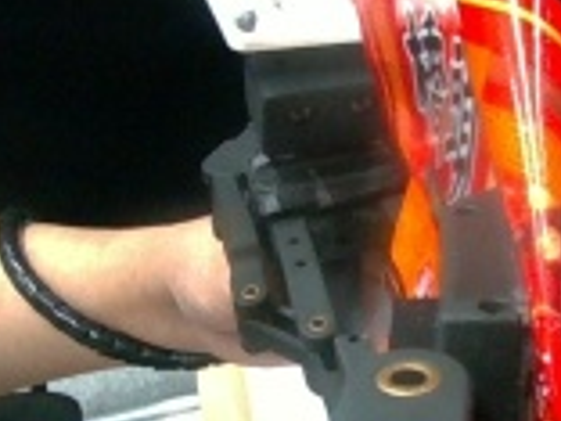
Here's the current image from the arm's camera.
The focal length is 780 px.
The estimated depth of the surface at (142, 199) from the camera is 1349 mm.
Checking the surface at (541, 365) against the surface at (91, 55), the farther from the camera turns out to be the surface at (91, 55).
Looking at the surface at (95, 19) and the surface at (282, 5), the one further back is the surface at (95, 19).
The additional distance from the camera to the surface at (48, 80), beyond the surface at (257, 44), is 1023 mm.
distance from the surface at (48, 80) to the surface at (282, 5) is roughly 1075 mm
